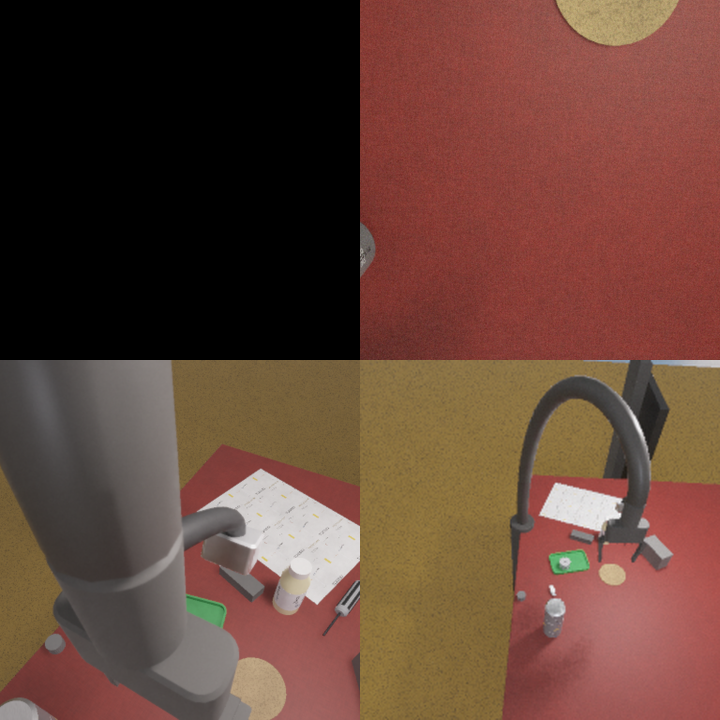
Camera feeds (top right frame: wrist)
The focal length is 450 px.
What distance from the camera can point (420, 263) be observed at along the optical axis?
14.16 inches

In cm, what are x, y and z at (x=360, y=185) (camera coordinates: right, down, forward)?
(-13.6, 0.5, 34.0)

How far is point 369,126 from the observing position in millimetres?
327

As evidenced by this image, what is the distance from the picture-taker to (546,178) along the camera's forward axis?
338 millimetres

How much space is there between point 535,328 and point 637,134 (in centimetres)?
18.5

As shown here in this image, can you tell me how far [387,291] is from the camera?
36.7cm

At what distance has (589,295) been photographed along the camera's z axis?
368mm

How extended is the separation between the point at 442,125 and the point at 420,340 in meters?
0.190

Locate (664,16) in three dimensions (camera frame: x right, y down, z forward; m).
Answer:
(0.083, -0.108, 0.300)

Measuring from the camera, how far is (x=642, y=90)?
318mm

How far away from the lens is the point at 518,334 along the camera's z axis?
0.380m

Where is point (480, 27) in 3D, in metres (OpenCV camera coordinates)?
(-0.040, -0.103, 0.306)

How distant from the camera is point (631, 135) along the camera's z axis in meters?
0.328

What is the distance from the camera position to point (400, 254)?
35.7 cm
